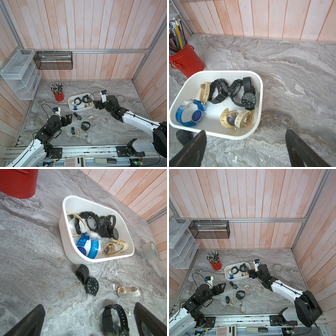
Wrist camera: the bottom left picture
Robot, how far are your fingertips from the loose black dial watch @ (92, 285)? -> 14.3 cm
